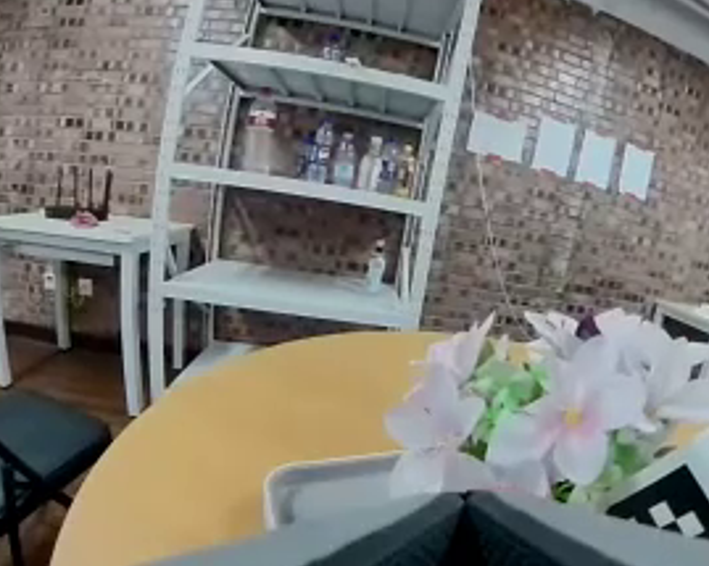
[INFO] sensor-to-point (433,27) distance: 167 cm
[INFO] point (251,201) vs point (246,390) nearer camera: point (246,390)
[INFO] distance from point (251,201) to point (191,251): 40 cm
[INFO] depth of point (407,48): 183 cm
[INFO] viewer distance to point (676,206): 191 cm
